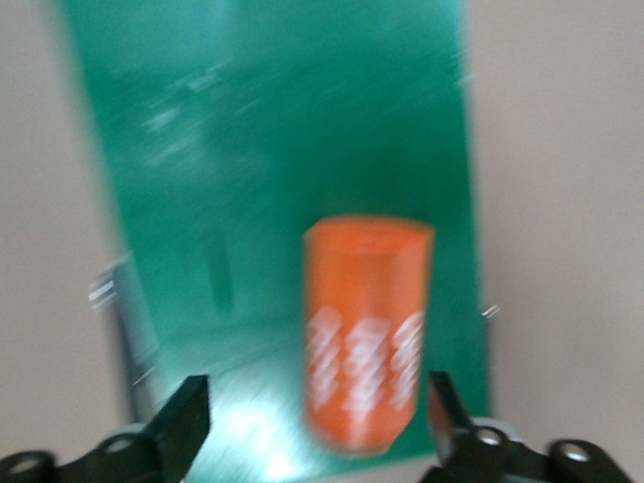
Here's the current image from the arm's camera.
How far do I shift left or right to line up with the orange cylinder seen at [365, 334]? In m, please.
0.017 m to the right, approximately.
